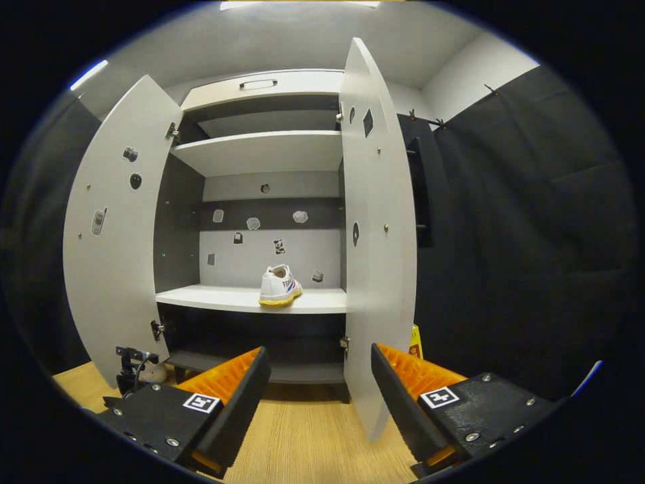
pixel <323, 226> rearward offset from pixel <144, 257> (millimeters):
350
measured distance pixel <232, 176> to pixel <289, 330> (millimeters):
642
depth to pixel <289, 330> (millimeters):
651
